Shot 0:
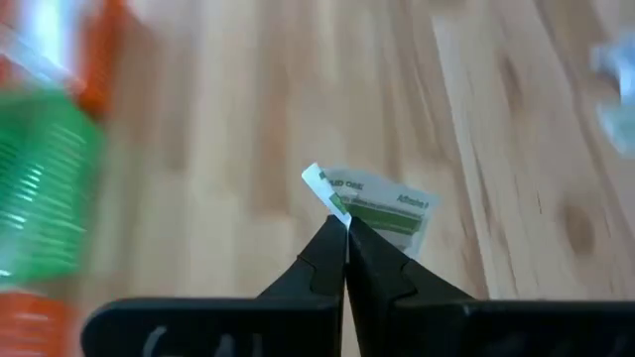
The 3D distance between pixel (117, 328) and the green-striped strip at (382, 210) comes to four inches.
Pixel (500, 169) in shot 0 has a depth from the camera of nine inches.
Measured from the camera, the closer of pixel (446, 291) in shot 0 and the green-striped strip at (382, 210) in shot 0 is pixel (446, 291) in shot 0.
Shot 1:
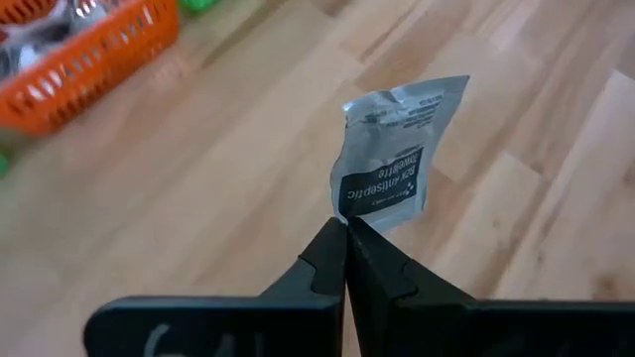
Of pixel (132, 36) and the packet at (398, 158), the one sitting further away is pixel (132, 36).
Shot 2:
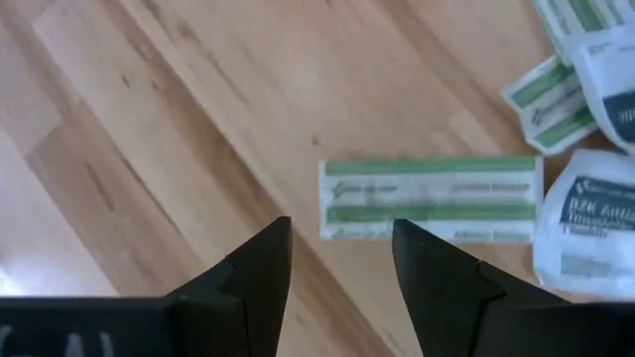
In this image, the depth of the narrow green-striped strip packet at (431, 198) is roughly five inches.
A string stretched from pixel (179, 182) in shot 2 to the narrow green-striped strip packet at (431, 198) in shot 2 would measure four inches.
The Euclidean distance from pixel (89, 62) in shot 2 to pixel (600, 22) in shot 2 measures nine inches.
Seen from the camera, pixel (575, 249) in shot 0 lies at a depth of eight inches.
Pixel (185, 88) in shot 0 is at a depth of twelve inches.
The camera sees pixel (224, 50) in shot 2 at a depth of six inches.
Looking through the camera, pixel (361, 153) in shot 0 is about ten inches away.
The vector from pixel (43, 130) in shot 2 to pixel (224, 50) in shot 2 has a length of four inches.
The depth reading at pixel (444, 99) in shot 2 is five inches.
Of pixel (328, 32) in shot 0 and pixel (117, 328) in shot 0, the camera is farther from pixel (328, 32) in shot 0.
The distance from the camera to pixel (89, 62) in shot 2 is six inches.
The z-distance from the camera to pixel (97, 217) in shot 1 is eight inches.
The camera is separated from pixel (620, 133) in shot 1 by ten inches.
